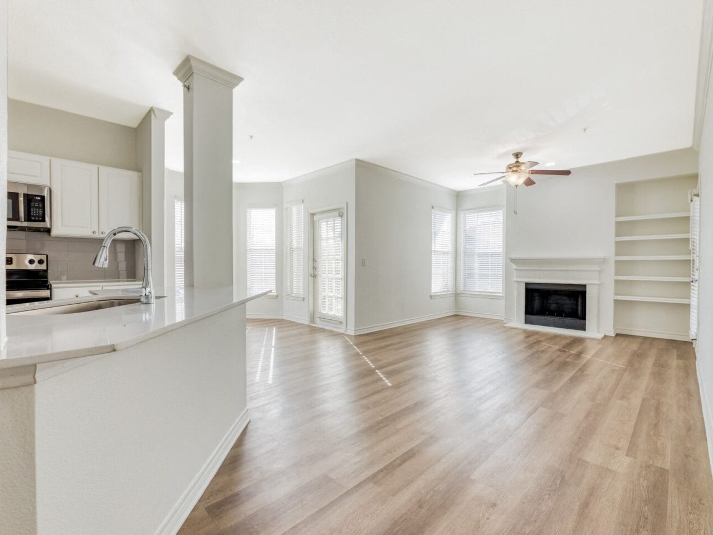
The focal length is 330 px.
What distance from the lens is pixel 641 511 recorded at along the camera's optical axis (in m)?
1.65

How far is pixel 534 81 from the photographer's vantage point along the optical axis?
3007 millimetres

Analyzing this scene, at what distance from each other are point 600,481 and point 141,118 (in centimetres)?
501

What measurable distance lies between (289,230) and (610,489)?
19.1ft

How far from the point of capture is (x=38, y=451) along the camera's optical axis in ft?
2.61

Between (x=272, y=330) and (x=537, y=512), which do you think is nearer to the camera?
(x=537, y=512)

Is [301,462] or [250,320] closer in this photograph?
[301,462]

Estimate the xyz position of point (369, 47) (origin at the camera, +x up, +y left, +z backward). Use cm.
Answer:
(164, -9, -250)

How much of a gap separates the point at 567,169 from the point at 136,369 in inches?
265

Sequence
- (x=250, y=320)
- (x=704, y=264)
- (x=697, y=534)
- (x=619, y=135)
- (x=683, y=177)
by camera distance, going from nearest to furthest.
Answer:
(x=697, y=534), (x=704, y=264), (x=619, y=135), (x=683, y=177), (x=250, y=320)

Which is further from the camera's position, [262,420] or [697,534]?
[262,420]

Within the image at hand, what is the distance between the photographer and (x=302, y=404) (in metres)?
2.74

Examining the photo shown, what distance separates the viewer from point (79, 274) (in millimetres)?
3599

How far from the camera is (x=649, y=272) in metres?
5.33

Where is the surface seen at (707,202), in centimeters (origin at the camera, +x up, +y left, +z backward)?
(52, -278, -276)

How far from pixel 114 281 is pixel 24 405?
11.1ft

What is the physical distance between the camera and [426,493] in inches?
67.8

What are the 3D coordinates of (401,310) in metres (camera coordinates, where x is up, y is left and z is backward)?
(-0.78, -0.81, -6.18)

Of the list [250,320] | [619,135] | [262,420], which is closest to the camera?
[262,420]

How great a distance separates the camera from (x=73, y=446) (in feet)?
2.98

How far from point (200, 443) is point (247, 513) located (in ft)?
1.35

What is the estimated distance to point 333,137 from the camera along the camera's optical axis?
4.32 metres

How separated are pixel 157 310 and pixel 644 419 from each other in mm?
3387
